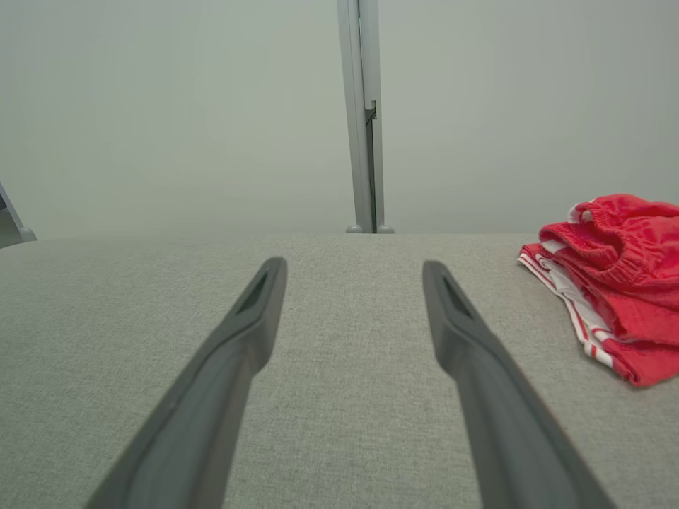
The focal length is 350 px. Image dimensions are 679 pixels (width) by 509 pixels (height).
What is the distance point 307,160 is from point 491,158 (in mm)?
369

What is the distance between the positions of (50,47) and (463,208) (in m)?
0.93

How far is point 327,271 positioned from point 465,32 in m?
0.48

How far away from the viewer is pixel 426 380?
0.24 metres

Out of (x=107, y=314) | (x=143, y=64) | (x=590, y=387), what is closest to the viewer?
(x=590, y=387)

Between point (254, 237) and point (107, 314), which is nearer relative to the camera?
point (107, 314)

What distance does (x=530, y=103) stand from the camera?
58.6 centimetres

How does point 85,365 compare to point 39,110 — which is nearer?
point 85,365

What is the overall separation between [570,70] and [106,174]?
1010mm

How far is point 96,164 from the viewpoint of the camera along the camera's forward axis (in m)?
0.85

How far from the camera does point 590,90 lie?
55.6 cm

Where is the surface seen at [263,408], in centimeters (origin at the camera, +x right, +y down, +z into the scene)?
(-5.1, 10.5, 23.7)

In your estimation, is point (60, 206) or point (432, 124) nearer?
point (432, 124)

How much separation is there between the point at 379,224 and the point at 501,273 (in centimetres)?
44.3

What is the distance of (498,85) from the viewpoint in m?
0.58

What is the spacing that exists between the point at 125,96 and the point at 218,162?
0.762ft

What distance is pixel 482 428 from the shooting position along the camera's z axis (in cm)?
6.5

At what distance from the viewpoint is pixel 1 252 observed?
0.56 metres

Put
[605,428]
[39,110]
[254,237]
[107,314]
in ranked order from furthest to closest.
[39,110]
[254,237]
[107,314]
[605,428]

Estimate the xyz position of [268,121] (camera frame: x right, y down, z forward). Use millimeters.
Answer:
(-144, -270, 706)

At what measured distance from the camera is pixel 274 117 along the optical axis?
69.8 cm

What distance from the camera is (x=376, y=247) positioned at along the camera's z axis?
0.43 m

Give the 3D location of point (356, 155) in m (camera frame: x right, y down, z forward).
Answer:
(0.036, -0.204, 0.704)
